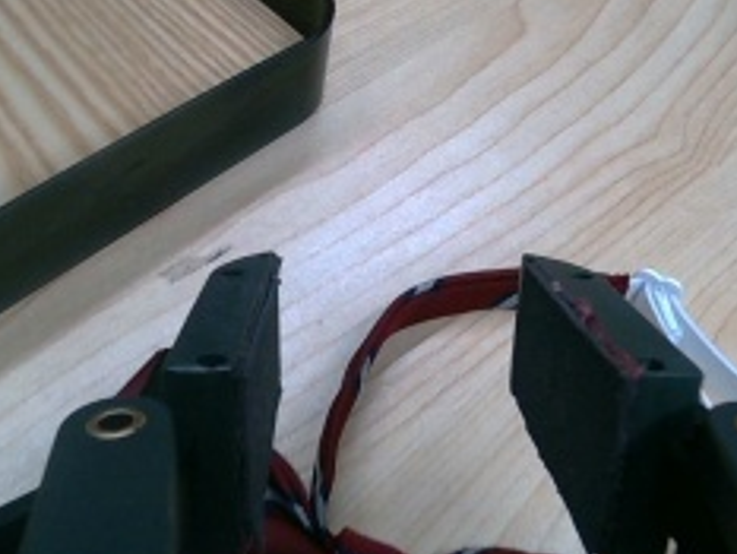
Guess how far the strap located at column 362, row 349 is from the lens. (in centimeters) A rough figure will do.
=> 15 centimetres
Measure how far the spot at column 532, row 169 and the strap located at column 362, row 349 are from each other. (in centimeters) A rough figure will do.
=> 8 centimetres
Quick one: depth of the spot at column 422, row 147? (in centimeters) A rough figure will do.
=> 20 centimetres
